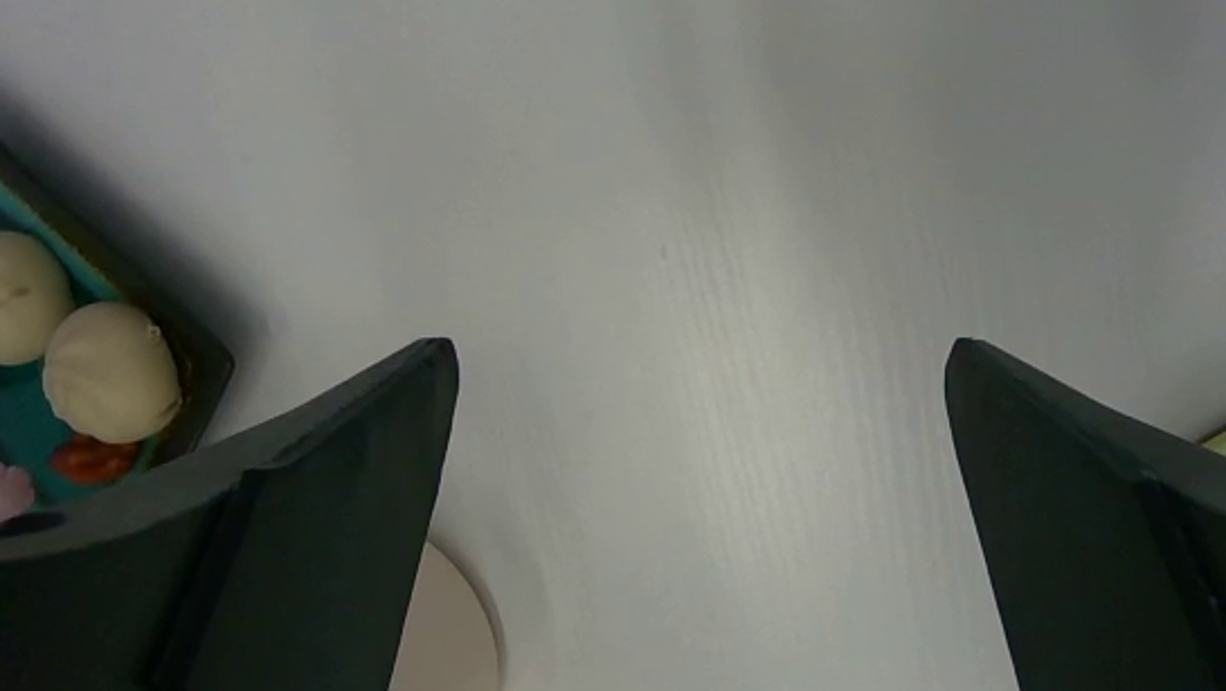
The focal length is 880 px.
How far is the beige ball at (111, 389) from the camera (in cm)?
35.1
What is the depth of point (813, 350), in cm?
28.2
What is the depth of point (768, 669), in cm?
31.0
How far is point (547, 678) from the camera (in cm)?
34.6
